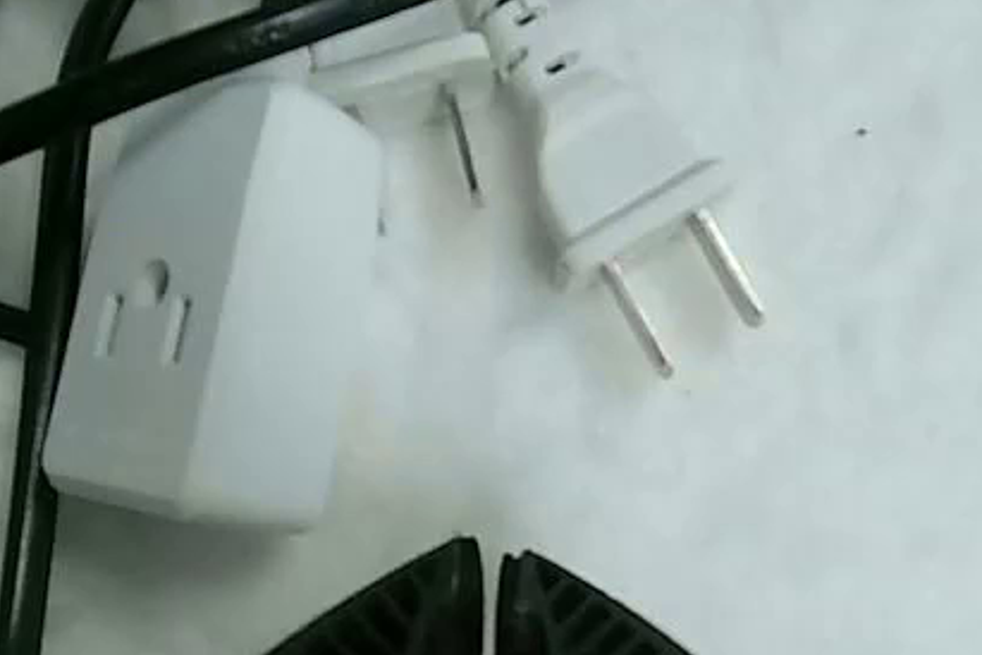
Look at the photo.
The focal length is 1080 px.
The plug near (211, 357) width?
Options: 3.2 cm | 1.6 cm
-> 3.2 cm
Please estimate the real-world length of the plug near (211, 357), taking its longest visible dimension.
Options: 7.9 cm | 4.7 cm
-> 4.7 cm
